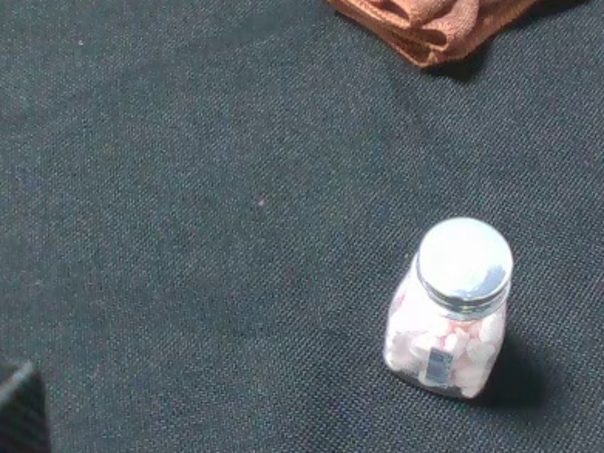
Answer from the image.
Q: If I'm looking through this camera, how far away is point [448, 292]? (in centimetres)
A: About 29.8cm.
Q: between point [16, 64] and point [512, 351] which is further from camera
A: Point [16, 64].
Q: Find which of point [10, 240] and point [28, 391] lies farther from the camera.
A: Point [10, 240].
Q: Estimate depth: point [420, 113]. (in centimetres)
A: About 44.0cm.
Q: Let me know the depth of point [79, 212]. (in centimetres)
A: About 41.4cm.
